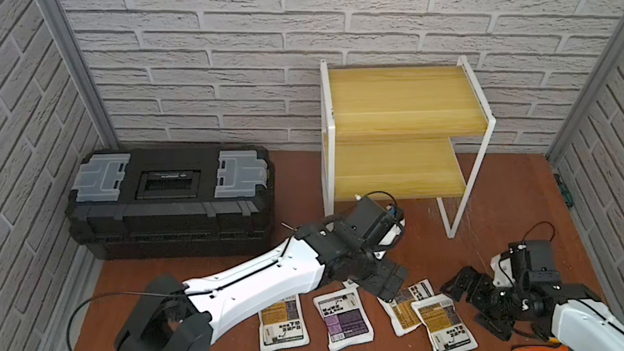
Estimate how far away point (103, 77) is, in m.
1.081
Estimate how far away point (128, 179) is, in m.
0.943
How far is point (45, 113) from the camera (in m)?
0.940
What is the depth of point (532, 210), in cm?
113.3
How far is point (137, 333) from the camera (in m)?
0.495
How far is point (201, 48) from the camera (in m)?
1.028
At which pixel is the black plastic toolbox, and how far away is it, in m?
(124, 201), 0.904 m
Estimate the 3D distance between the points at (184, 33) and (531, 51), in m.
0.777
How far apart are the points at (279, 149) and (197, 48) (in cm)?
34.9
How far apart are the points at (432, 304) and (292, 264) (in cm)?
47.8
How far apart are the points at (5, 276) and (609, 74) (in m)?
1.308
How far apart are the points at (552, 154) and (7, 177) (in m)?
1.274
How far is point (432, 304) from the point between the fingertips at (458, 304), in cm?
6.2
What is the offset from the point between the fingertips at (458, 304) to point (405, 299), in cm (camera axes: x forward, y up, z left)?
6.6, -0.3, 9.0
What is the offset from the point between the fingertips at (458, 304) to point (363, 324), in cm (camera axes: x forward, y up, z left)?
3.4, -4.8, 18.3
